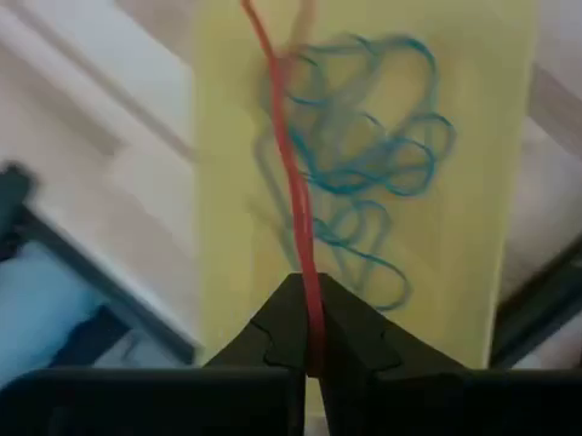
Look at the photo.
Work out how far the spot at pixel (432, 276) is from the camera's viewpoint. Answer: 23.1 cm.
Estimate how far from the lens the spot at pixel (355, 46) is. Answer: 21.1 cm.
Find the depth of the yellow bin located at (366, 182). Answer: 22.4 cm.
How far does the spot at pixel (340, 246) lie from the point of view of this shot? Answer: 23.5 cm.
What is the true 3D distance from the spot at pixel (432, 276) to the spot at pixel (486, 311)? Answer: 3.7 cm.
How far does the camera sit from the spot at pixel (392, 264)? Answer: 23.3 cm.
Guess how far the spot at pixel (496, 229) is from the lens. Answer: 22.0 cm.
